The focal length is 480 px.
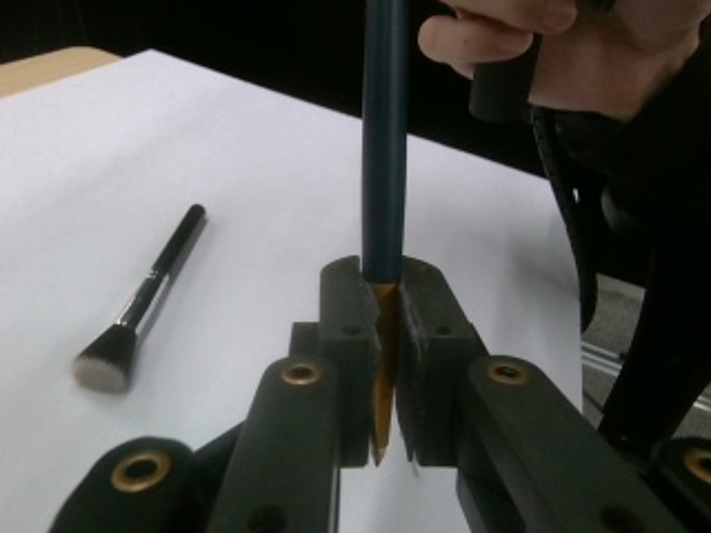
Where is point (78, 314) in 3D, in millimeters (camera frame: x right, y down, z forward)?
(-145, 25, 244)

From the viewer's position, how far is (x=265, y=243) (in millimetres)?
323

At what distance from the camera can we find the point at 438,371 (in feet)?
0.24

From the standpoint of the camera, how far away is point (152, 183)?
34.7 centimetres

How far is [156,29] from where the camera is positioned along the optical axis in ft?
4.04

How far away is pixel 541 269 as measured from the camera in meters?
0.37

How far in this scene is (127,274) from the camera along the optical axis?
0.27m

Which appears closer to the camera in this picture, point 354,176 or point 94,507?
point 94,507

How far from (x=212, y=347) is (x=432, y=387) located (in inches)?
7.70

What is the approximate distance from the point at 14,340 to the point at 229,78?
391mm

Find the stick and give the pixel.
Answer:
(385, 143)

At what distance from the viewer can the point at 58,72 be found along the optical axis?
1.641 ft

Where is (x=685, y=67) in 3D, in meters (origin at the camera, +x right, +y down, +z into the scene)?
(0.150, -0.091, 0.225)

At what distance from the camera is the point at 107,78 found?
46.8 cm

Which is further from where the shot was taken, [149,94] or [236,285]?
[149,94]

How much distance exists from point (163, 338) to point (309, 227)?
139mm

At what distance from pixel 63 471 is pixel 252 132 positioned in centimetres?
33.0

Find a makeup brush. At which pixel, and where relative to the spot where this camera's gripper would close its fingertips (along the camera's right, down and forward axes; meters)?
(138,305), offset (-0.116, 0.013, 0.130)
